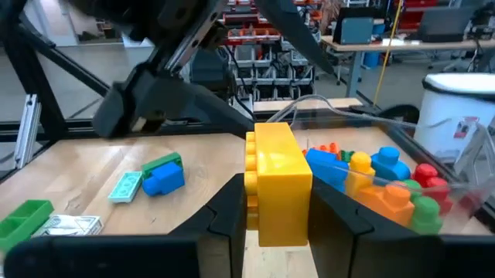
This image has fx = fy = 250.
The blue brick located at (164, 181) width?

Maybe 4.4 centimetres.

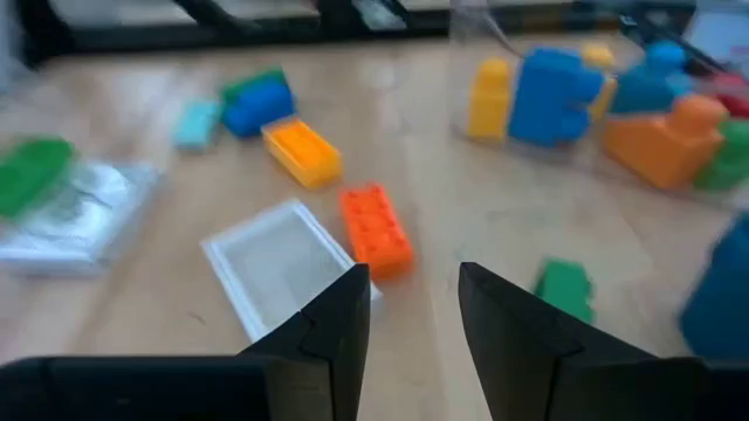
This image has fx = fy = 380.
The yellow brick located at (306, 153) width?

Maybe 3.6 centimetres.

